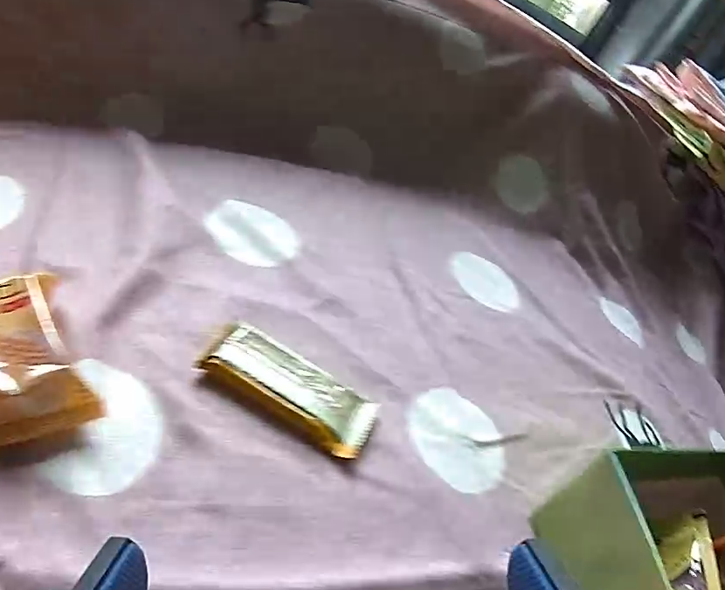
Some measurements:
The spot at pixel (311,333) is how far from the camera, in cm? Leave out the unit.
31.5
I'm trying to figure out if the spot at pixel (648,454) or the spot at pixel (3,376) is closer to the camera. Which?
spot at pixel (3,376)
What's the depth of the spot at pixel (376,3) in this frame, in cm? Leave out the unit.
48.6
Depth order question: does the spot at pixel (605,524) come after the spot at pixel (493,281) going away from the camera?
nope
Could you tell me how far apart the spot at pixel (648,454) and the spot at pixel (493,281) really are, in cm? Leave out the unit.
22.1
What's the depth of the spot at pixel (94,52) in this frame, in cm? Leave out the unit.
40.0
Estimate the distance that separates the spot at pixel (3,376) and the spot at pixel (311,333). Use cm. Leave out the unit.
17.7
